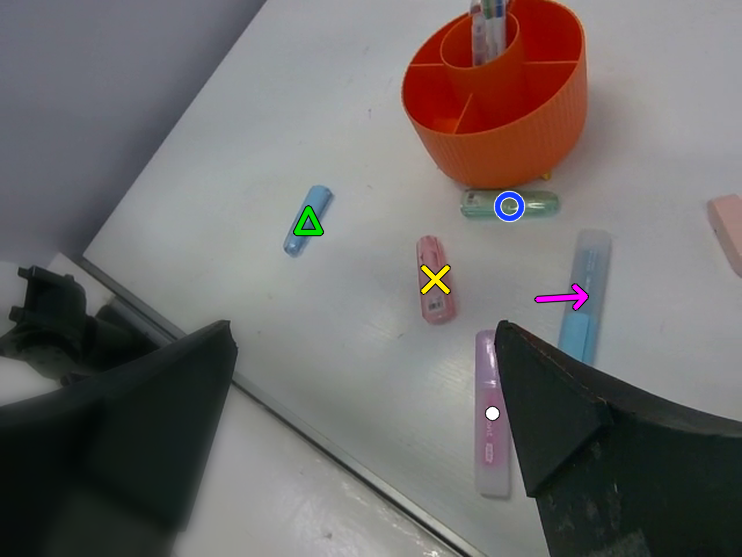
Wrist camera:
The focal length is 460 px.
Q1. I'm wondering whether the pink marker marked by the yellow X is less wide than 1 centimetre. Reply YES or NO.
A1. NO

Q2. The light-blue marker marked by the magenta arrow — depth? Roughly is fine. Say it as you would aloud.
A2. thirty-four centimetres

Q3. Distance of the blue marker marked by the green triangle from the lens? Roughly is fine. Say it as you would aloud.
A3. fifty centimetres

